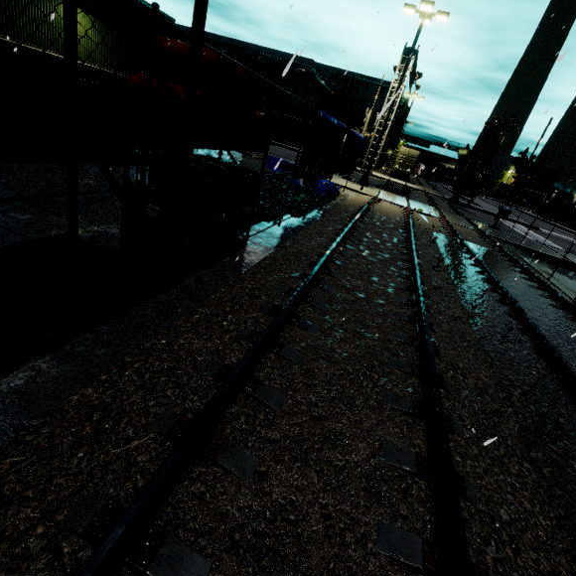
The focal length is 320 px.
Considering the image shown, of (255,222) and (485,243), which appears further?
(485,243)

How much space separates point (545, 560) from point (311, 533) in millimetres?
2032

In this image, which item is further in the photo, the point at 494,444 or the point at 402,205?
the point at 402,205

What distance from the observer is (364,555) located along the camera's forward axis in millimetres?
2274

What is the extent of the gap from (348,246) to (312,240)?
996mm

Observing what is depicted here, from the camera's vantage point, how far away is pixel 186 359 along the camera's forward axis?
11.4 ft

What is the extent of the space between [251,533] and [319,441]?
0.97 metres

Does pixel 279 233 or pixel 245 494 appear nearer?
pixel 245 494

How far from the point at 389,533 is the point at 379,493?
0.30 metres

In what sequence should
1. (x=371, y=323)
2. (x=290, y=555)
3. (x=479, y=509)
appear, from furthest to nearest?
1. (x=371, y=323)
2. (x=479, y=509)
3. (x=290, y=555)

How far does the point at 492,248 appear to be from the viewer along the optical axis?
14606 mm

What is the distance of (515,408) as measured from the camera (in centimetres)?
441

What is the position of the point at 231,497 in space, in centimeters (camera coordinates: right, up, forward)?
(-41, -151, 237)

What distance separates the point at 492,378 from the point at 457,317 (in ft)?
6.11

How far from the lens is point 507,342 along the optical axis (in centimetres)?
597

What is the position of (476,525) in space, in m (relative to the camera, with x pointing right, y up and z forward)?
(1.54, -1.94, 2.65)

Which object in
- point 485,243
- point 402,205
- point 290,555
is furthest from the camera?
point 402,205

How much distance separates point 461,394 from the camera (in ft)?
13.7

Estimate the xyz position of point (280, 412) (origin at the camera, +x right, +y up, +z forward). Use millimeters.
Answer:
(-70, -1208, 3147)

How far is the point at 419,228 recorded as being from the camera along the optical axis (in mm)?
14038

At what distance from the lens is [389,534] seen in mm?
2418

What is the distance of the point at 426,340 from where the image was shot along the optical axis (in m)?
4.75

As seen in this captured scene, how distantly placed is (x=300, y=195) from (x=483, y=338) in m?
8.97
